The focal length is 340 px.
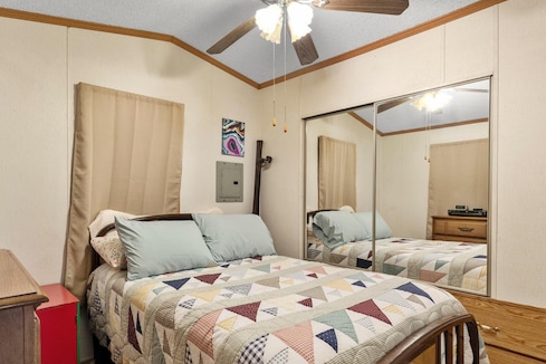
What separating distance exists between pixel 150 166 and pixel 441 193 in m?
2.22

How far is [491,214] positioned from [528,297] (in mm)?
508

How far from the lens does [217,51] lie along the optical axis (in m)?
2.26

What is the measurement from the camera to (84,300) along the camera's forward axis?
2.32 metres

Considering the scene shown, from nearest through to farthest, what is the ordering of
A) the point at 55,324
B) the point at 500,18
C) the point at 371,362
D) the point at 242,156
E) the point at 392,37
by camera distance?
1. the point at 371,362
2. the point at 55,324
3. the point at 500,18
4. the point at 392,37
5. the point at 242,156

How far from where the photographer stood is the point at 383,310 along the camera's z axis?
1462mm

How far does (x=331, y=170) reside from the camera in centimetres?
313

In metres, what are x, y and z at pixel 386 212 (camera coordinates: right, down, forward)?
(0.90, 0.25, 2.75)

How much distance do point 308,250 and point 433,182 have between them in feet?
4.14

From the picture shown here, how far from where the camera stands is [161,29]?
2.70 meters

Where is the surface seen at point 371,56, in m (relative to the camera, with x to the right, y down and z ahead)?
(0.78, -1.00, 2.83)

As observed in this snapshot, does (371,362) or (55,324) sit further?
(55,324)

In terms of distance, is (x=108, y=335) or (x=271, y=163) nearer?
(x=108, y=335)

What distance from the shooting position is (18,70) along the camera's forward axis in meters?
2.14

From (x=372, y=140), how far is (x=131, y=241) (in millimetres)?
2012

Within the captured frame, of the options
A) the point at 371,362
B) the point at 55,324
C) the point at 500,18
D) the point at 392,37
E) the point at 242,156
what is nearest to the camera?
the point at 371,362

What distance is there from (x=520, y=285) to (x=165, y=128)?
2.70 metres

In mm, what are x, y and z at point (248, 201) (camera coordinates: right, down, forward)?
(-268, 212, 3552)

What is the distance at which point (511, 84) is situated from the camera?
2153 millimetres

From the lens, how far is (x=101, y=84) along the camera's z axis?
8.18 feet

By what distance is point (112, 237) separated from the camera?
2.27m

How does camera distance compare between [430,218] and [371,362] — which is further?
[430,218]

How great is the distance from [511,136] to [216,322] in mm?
2022
